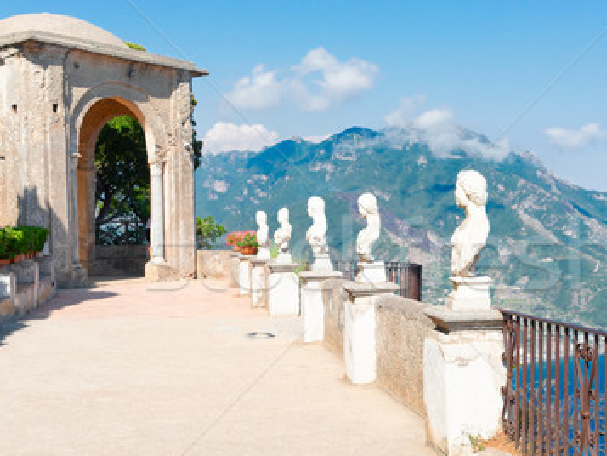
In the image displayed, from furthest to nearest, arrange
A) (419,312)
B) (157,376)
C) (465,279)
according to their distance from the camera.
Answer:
1. (157,376)
2. (419,312)
3. (465,279)

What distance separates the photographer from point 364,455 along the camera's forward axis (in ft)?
19.1

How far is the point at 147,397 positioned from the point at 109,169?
25167 millimetres

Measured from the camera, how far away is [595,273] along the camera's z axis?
39.9 metres

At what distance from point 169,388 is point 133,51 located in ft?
53.3

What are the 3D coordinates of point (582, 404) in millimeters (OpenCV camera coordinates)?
(1788, 1131, 4490)

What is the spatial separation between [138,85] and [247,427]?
18.0m

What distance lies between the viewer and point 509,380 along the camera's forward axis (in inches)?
216

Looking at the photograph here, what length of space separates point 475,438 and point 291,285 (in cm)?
980

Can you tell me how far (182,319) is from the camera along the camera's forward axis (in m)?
14.8

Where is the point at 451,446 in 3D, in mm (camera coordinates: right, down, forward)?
(1141, 1690, 5493)

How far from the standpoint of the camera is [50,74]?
2100 cm

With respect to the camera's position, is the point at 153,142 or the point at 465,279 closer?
the point at 465,279

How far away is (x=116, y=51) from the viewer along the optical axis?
72.8ft

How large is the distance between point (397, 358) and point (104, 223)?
2776 cm

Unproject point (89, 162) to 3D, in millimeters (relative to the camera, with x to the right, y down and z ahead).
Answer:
(-7375, -2248, 26386)

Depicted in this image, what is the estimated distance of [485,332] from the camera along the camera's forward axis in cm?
559

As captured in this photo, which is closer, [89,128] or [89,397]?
[89,397]

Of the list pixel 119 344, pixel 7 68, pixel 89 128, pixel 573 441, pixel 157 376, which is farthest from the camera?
pixel 89 128

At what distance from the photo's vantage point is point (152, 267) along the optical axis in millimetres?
22964

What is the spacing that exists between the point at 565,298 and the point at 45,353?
30268 millimetres

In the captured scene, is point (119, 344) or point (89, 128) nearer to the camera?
point (119, 344)

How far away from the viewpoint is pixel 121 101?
2315 centimetres
